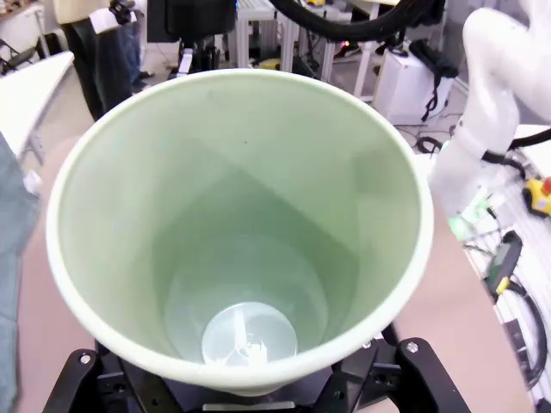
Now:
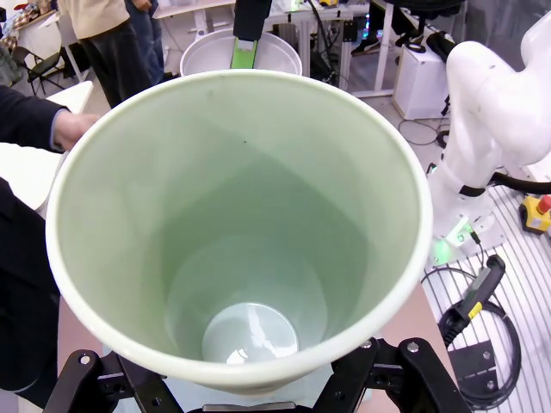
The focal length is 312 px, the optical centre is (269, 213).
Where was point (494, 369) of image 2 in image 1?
[524, 349]
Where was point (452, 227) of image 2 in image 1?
[469, 201]
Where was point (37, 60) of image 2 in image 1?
[12, 53]
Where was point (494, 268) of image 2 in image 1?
[513, 243]
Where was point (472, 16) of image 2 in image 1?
[449, 30]
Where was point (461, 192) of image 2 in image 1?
[483, 158]
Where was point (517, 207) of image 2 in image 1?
[520, 191]
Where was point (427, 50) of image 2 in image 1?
[410, 55]
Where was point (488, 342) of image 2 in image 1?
[515, 321]
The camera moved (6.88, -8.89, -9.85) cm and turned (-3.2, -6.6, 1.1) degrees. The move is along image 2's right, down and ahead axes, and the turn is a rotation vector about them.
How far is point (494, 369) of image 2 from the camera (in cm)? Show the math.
Match in image 1: (524, 349)
Lens distortion: too large to triangulate
Depth: about 44.1 cm
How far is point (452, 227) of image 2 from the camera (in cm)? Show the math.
Match in image 1: (469, 201)
Lens distortion: too large to triangulate
Depth: about 58.3 cm
